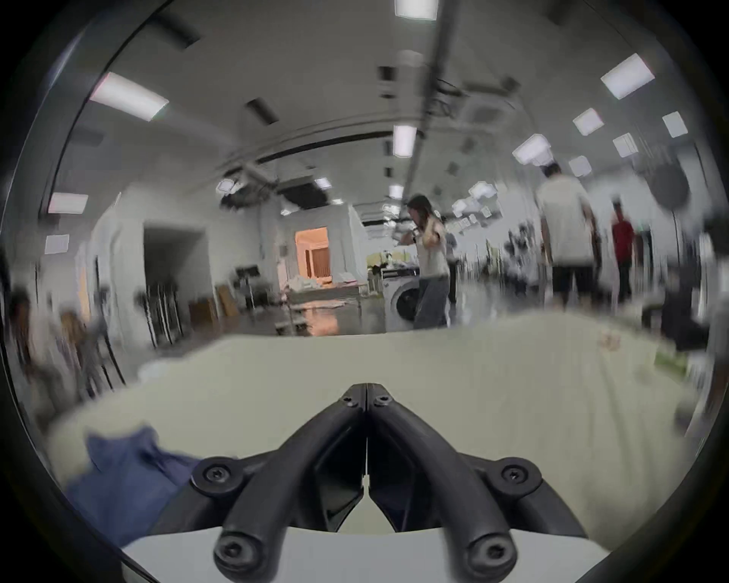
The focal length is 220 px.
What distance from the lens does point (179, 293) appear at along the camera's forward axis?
4.609m

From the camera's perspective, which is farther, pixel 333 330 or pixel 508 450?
pixel 333 330

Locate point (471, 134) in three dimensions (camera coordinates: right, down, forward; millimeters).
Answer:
(3678, -5450, 5513)

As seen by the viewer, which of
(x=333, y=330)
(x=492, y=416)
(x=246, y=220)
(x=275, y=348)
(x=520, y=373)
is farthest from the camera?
(x=246, y=220)

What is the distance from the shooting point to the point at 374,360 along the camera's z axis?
2.358 ft

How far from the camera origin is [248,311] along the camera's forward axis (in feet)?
18.059

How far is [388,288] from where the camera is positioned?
6.677 ft

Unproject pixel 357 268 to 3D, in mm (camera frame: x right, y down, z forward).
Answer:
(-260, -770, 6998)

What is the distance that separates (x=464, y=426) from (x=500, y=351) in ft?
1.286

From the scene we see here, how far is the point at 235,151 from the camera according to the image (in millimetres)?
5167

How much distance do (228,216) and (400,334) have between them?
6277mm

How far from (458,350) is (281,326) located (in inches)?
110.29

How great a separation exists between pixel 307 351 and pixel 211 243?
5385 millimetres

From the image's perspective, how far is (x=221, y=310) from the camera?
15.413 ft

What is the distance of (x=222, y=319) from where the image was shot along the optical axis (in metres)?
4.673

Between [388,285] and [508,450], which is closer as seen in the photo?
[508,450]

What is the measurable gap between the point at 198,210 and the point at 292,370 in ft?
18.298

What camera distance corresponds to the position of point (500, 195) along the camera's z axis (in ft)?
18.696

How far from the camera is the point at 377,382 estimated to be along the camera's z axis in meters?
0.564

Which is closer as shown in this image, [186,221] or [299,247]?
[186,221]

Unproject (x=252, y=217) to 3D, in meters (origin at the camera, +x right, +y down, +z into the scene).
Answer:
(-3.682, -2.454, 6.179)

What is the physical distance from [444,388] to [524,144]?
8924 millimetres

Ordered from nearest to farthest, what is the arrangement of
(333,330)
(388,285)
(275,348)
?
1. (275,348)
2. (388,285)
3. (333,330)
